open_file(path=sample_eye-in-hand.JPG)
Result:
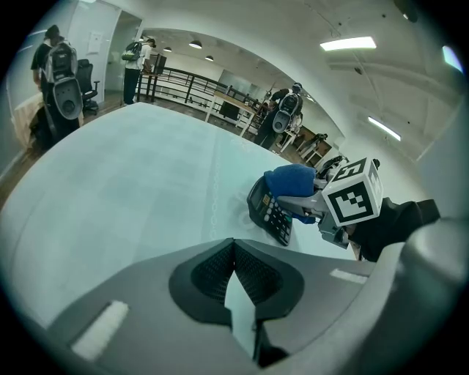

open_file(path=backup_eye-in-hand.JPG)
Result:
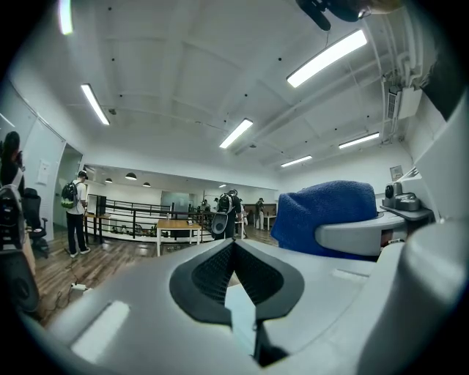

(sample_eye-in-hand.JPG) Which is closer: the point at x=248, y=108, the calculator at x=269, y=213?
The calculator at x=269, y=213
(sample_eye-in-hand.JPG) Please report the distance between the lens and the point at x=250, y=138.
About 296 cm
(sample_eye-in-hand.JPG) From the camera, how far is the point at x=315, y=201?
About 18 cm
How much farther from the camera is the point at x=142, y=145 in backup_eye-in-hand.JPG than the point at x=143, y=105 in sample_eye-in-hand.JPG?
238 cm
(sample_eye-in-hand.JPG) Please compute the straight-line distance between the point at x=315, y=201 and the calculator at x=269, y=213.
About 9 cm
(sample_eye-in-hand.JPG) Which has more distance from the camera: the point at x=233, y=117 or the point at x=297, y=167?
The point at x=233, y=117
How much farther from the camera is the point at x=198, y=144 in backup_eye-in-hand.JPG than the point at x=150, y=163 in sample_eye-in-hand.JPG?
351 cm
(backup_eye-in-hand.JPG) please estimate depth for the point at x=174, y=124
About 289 cm
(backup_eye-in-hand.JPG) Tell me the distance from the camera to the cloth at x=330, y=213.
About 10 cm
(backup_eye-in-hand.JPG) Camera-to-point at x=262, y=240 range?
About 360 cm
